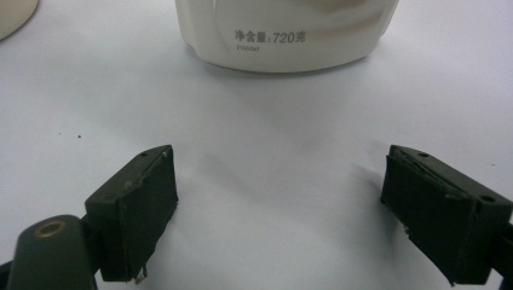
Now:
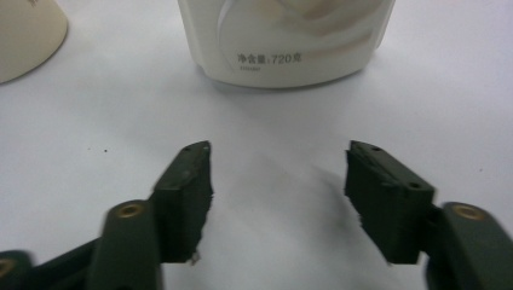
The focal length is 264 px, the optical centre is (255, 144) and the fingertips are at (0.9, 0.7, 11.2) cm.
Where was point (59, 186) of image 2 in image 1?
[21, 176]
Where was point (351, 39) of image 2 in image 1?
[360, 18]
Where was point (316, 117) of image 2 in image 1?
[319, 106]
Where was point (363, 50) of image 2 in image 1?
[372, 33]
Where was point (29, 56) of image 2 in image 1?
out of view
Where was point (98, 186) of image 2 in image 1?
[68, 177]
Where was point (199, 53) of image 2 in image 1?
[190, 29]
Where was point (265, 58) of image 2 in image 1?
[266, 36]
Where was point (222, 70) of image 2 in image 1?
[215, 50]
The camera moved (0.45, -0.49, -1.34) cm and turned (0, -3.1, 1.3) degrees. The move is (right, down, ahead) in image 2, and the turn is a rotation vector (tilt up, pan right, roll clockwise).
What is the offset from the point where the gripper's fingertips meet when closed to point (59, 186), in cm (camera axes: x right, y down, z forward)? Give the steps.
Same point in image 1: (21, 176)
Lens distortion: small
Corrected for the turn = (21, 176) rotated by (0, 3.1, -1.3) degrees = (46, 179)
Disparity in x = 46 - 59 = -13 px
Pixels from centre = 46 - 255 = -209 px
Depth = (focal length * move right - pixels from centre * move ahead) / disparity = (264 * 0.45 - (-209) * (-1.34)) / (-13) = (118.8 - 280.06) / (-13) = -161.26 / (-13) = 12.4 cm
Right of the camera = (x - centre x) * depth / focal length = (59 - 255) * 12.4 / 264 = -9.2 cm
Down from the camera = (y - centre y) * depth / focal length = (186 - 144) * 12.4 / 264 = 2.0 cm
From the fingertips = (right, down, depth) - fingertips = (-9.2, 2.0, 12.4) - (0.9, 0.7, 11.2) = (-10.1, 1.3, 1.2) cm
Would closing now pinch that exact spot? no
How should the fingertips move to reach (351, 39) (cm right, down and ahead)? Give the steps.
Same point in image 1: (360, 18)
Lens distortion: small
Corrected for the turn = (360, 18) rotated by (0, 3.1, -1.3) degrees = (374, 13)
Disparity in y = 13 - 39 = -26 px
Pixels from centre = 13 - 144 = -131 px
Depth = (focal length * move down - pixels from centre * move ahead) / disparity = (264 * (-0.49) - (-131) * (-1.34)) / (-26) = (-129.36 - 175.54) / (-26) = -304.9 / (-26) = 11.7 cm
Right of the camera = (x - centre x) * depth / focal length = (351 - 255) * 11.7 / 264 = 4.3 cm
Down from the camera = (y - centre y) * depth / focal length = (39 - 144) * 11.7 / 264 = -4.7 cm
From the fingertips = (right, down, depth) - fingertips = (4.3, -4.7, 11.7) - (0.9, 0.7, 11.2) = (3.4, -5.4, 0.5) cm
Would closing now pinch that exact spot? no
